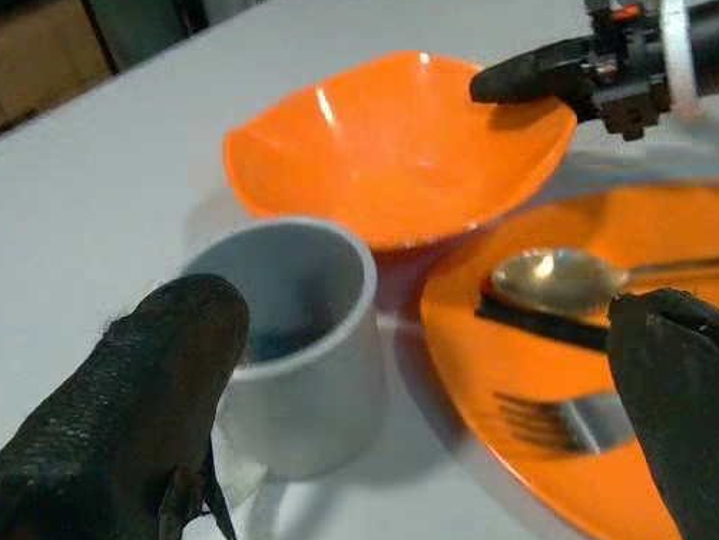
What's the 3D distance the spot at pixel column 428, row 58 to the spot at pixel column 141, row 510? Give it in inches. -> 15.0 in
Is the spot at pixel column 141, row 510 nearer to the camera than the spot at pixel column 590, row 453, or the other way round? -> the spot at pixel column 141, row 510
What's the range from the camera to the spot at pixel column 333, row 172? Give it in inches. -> 15.5 in
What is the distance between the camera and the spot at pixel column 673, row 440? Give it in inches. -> 3.2 in
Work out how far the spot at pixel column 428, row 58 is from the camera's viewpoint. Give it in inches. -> 15.6 in
